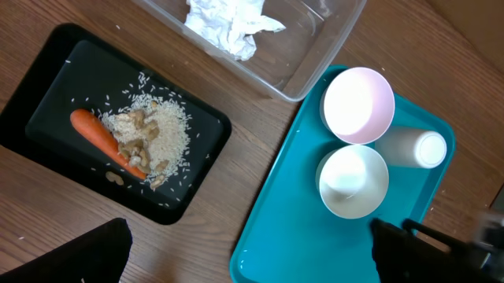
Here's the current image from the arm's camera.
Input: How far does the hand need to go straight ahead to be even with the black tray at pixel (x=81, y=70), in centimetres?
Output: The black tray at pixel (x=81, y=70) is 30.7 cm ahead.
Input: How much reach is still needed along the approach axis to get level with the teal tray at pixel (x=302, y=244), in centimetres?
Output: 25.5 cm or so.
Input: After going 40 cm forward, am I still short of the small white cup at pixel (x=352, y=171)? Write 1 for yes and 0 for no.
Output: 0
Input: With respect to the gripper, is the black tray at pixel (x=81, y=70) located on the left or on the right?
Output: Left!
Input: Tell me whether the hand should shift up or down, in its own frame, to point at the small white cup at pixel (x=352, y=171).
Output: In the end effector's frame, pointing straight at the small white cup at pixel (x=352, y=171) requires the gripper to move down.
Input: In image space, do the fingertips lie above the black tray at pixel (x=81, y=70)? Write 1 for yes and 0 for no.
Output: 0.
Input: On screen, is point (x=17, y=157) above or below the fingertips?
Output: In the photo, point (x=17, y=157) is above the fingertips.
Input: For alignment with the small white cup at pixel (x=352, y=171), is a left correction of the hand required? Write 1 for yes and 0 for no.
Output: 0
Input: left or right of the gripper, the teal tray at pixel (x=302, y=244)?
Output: My answer: right.
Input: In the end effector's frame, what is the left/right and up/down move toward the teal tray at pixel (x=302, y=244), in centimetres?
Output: To line the gripper up with the teal tray at pixel (x=302, y=244) in its own frame, it should move 8.5 cm right and 28.9 cm down.
